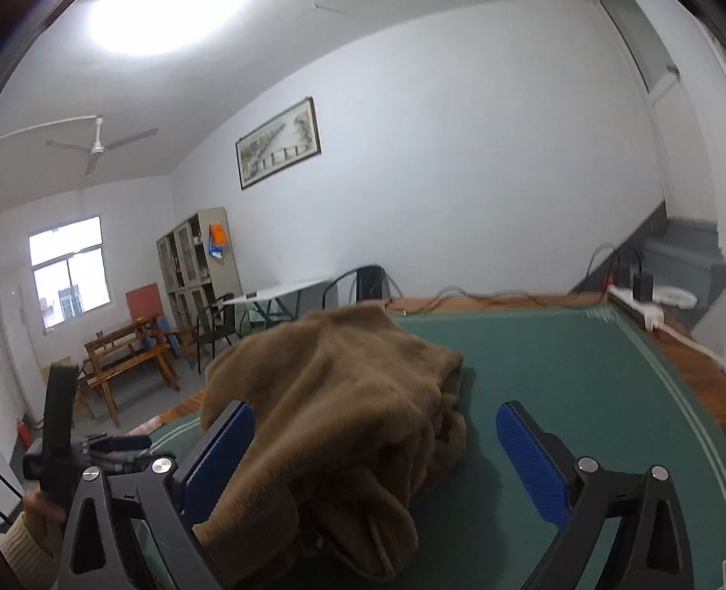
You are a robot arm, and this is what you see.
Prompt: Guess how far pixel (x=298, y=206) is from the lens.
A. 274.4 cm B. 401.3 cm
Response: A.

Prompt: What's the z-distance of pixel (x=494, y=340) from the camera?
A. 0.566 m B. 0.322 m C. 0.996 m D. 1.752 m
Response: A.

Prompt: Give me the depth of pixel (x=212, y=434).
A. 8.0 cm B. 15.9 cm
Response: A.

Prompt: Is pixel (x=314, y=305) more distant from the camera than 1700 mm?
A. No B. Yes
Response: B.

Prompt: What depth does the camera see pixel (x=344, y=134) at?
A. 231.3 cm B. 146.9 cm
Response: A.

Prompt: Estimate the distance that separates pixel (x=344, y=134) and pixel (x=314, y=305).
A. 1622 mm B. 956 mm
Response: A.

